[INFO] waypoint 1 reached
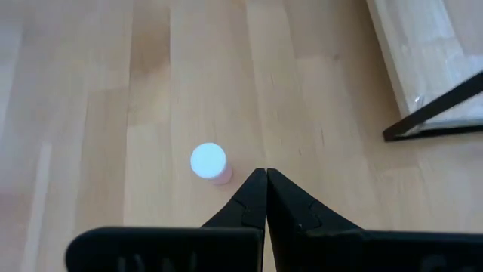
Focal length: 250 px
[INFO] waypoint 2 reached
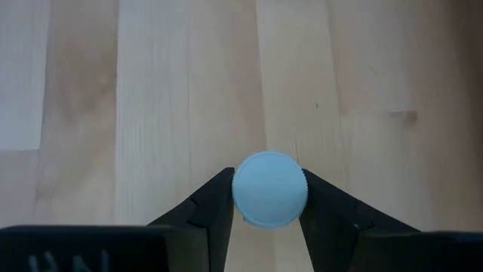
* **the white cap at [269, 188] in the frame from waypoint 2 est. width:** 0.027 m
